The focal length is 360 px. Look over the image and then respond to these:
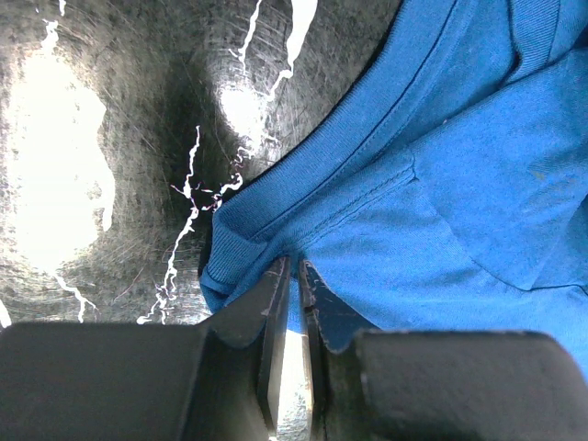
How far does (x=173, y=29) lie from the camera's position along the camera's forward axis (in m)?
0.102

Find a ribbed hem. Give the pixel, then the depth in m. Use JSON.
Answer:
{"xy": [237, 256], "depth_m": 0.140}

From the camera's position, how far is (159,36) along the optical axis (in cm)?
10.2

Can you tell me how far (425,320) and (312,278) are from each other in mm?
107

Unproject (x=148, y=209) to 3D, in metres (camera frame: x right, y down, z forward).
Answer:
(-0.051, -0.005, 0.123)

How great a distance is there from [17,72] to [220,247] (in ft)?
0.259

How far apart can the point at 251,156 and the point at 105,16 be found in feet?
0.188

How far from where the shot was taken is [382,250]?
16.1cm

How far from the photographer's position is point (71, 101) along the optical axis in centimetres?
10.1

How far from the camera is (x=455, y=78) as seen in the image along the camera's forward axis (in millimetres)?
141

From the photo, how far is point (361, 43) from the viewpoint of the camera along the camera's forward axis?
0.401 feet

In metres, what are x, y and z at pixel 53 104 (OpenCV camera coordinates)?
(-0.068, -0.034, 0.100)

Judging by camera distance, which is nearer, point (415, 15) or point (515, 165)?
point (415, 15)

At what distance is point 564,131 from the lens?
0.163 meters

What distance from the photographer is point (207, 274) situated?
0.460ft

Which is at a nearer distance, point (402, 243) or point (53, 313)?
point (53, 313)

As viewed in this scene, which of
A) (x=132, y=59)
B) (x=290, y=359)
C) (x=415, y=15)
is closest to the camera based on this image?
(x=132, y=59)
